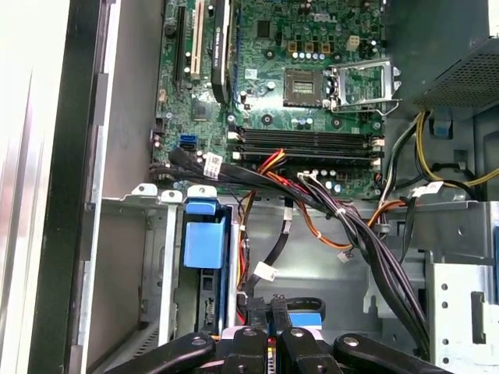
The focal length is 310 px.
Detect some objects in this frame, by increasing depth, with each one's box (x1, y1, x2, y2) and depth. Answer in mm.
1. yellow cable: [416, 113, 499, 187]; 316 mm
2. metal CPU socket bracket: [323, 58, 402, 116]; 325 mm
3. green motherboard: [152, 0, 384, 199]; 338 mm

